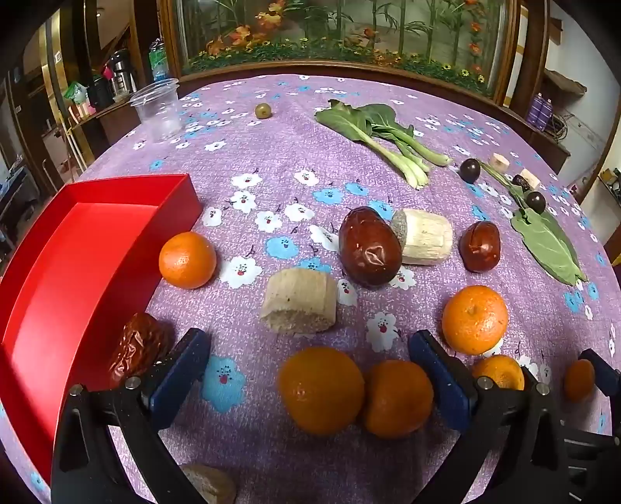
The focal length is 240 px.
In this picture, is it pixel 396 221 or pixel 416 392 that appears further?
pixel 396 221

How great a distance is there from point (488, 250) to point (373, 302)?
8.2 centimetres

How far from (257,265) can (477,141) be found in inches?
15.49

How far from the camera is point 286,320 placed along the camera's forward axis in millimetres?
100

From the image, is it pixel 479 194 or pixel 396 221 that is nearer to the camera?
pixel 396 221

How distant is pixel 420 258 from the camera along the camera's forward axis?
0.395 feet

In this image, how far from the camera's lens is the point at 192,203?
15.2 cm

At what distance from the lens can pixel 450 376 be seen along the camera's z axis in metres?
0.069

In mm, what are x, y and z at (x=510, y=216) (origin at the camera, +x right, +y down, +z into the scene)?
(203, -45, 174)

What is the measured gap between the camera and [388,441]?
0.080 metres

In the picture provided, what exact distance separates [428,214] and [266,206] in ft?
0.362

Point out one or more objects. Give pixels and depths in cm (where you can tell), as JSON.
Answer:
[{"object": "clear plastic cup", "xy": [157, 109]}, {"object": "tangerine", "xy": [188, 260], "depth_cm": 11.2}, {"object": "wrinkled red date", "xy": [136, 345], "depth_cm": 8.2}, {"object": "red tray", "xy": [97, 248]}, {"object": "small green fruit", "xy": [263, 110], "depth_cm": 27.0}]

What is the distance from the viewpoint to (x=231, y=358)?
10.5 cm

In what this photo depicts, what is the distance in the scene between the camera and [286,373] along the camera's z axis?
0.079m

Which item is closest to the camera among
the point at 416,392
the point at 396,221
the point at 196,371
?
the point at 416,392

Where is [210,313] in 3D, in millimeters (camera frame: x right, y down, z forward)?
(-53, 28, 119)

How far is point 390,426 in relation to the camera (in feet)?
0.218

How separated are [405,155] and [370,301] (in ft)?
0.557
